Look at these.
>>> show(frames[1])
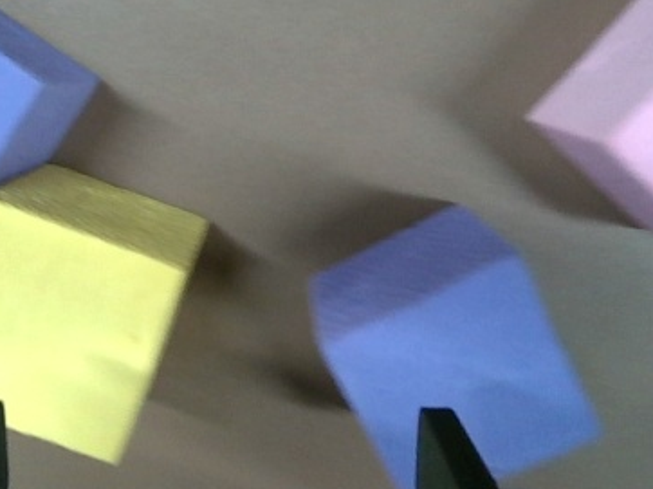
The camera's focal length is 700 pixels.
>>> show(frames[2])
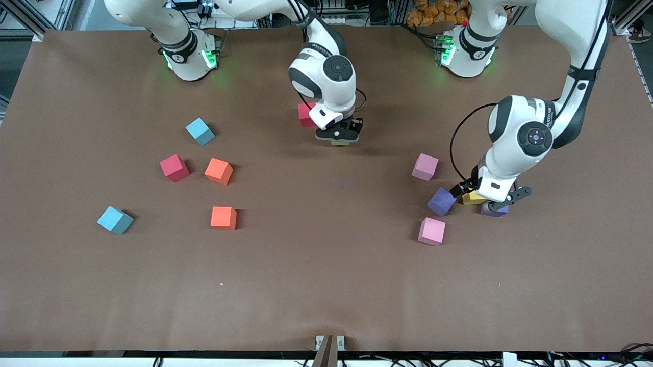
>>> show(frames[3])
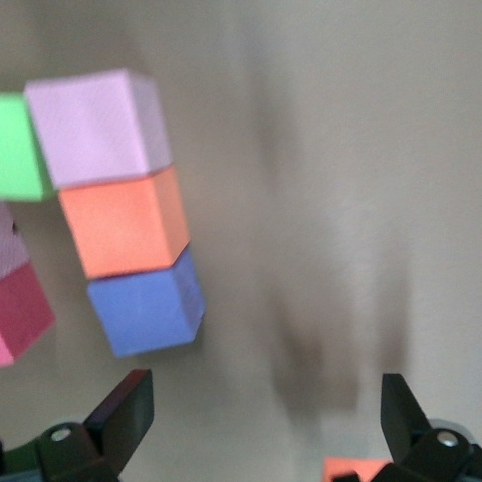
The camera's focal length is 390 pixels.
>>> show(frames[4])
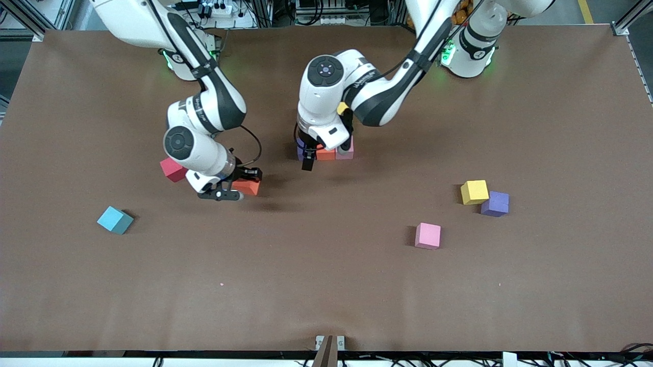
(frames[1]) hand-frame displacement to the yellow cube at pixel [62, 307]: left 1.7 inches; up 1.0 inches; forward 1.1 inches
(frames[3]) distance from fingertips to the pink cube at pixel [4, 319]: 8.8 inches
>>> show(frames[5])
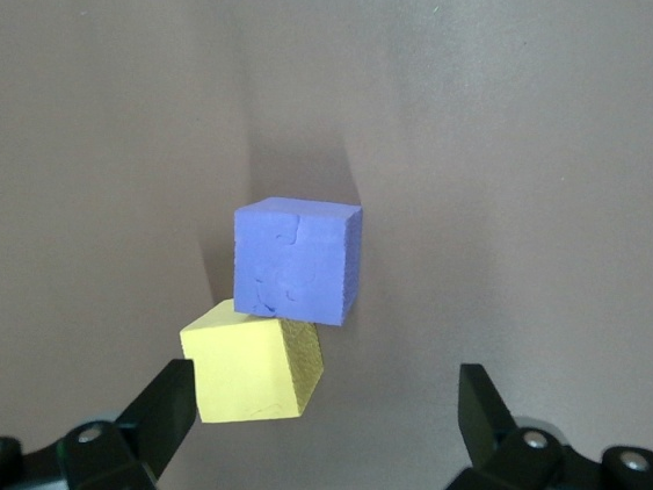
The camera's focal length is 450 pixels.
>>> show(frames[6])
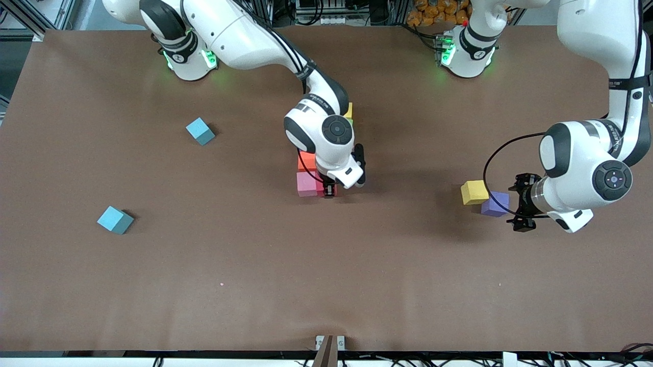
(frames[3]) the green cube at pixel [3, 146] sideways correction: left 6.4 inches
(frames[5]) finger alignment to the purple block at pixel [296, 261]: left 0.9 inches; up 1.2 inches
